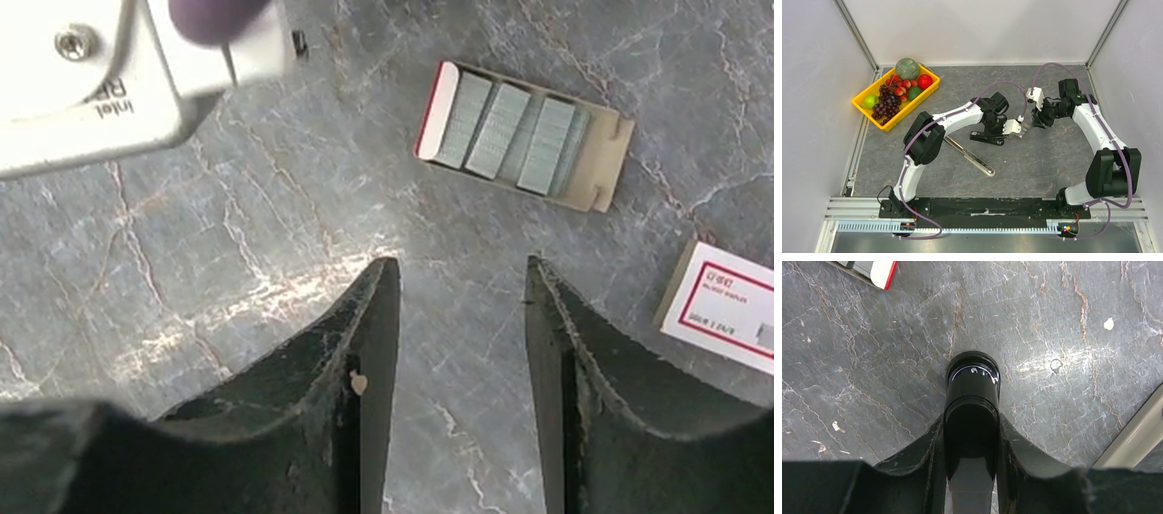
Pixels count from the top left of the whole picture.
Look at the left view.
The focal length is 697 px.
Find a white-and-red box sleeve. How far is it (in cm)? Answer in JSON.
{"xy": [756, 314], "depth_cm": 27.2}
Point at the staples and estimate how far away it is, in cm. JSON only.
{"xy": [513, 134], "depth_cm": 26.7}
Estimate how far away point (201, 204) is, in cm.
27.7
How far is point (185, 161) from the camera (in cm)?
27.5
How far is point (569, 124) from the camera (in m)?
0.267
